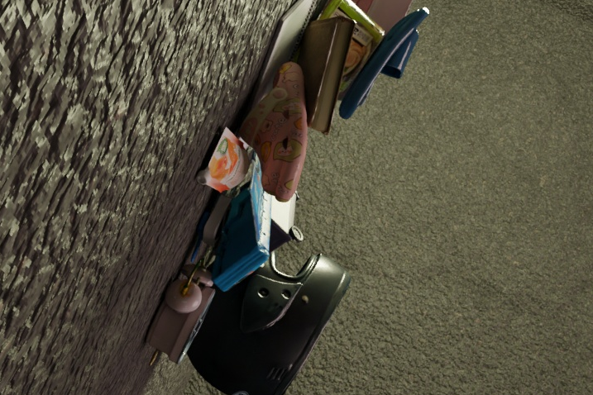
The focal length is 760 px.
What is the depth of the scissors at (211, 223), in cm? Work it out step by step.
Edge pixels: (221, 194), (197, 260)
Real span across the view ≈ 10.1 cm
Span in pixels = sqrt((221 - 197)^2 + (260 - 194)^2) = 70 px
Depth = focal length * real span / span in pixels = 760 * 10.1 / 70 = 109.7 cm
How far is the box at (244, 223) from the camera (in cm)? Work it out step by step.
Edge pixels: (256, 154), (218, 289)
Real span across the view ≈ 21.0 cm
Span in pixels = sqrt((256 - 218)^2 + (289 - 154)^2) = 140 px
Depth = focal length * real span / span in pixels = 760 * 21.0 / 140 = 114.0 cm
